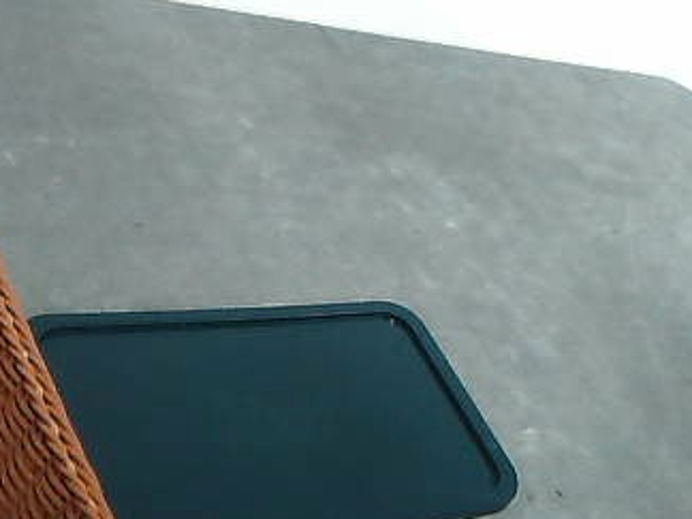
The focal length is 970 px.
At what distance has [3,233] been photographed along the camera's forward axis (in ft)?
1.819

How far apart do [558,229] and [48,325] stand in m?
0.466

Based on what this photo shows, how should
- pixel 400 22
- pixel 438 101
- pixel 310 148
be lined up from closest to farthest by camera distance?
pixel 310 148
pixel 438 101
pixel 400 22

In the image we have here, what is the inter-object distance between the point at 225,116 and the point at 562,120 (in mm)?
400

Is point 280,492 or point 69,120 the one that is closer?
point 280,492

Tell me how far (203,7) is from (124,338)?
42.3cm

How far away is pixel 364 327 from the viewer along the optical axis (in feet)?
2.023

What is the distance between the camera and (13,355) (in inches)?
16.23

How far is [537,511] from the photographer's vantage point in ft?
1.836

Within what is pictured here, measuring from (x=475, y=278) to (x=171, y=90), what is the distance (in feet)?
0.878

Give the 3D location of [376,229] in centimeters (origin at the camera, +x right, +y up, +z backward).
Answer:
(2.3, 2.2, -71.4)

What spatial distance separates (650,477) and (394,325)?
0.195 meters

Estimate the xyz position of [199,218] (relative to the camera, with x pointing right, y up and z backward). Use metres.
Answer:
(-0.096, 0.026, -0.639)

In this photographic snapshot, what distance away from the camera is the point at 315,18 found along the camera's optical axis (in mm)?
926

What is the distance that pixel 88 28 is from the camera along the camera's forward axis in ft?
2.489

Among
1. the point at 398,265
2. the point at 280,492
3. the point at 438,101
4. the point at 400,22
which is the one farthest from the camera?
the point at 400,22

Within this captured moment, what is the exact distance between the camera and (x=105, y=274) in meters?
0.564

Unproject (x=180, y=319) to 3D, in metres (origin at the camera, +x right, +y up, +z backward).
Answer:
(-0.095, -0.034, -0.553)

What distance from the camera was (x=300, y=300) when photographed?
61.8 cm

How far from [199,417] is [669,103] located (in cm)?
83.2

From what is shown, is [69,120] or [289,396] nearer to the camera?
[289,396]

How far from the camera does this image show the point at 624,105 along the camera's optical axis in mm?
1094

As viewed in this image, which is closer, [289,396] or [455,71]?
[289,396]
